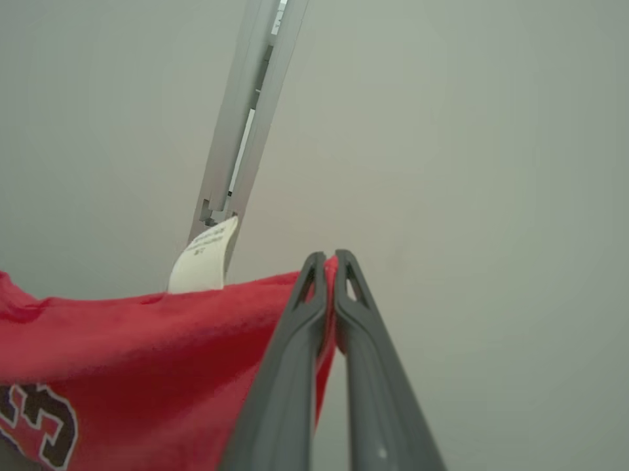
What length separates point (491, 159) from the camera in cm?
39.1

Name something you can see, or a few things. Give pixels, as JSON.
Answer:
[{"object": "label", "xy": [204, 258]}]

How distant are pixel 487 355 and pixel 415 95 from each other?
355mm

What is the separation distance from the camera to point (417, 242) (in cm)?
42.6

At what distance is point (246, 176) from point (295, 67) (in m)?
0.16

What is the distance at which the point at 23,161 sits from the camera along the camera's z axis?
560 mm

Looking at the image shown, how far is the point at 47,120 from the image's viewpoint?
0.53m

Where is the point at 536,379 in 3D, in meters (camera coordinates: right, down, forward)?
(0.294, 0.192, 0.417)

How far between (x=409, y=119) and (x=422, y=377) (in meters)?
0.35

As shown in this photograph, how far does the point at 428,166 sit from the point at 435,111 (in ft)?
0.22

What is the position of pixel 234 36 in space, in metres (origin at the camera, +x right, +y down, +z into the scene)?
(-0.111, -0.275, 0.440)

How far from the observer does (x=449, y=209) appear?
1.347 ft

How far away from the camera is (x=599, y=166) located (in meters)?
0.36

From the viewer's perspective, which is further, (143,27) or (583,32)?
(143,27)

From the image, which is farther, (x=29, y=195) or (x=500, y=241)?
(x=29, y=195)

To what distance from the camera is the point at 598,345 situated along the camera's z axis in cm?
39.3

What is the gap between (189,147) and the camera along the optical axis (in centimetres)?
48.1

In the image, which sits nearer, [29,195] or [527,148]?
[527,148]
